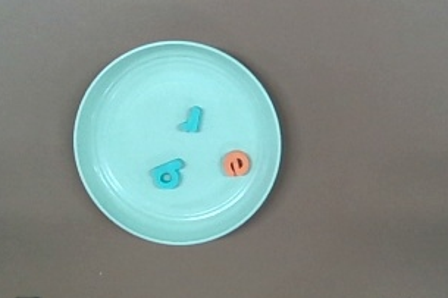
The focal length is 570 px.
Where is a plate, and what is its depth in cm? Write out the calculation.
Position in the image: (176, 128)
Opposite edges: (74, 143), (281, 143)
Size in pixels = 281 − 74 = 207 px
Actual size ≈ 19.9 cm
Distance = focal length × actual size / size in pixels = 570 × 19.9 / 207 = 54.8 cm
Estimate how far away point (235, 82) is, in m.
0.547
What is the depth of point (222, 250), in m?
0.581
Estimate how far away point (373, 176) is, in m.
0.564
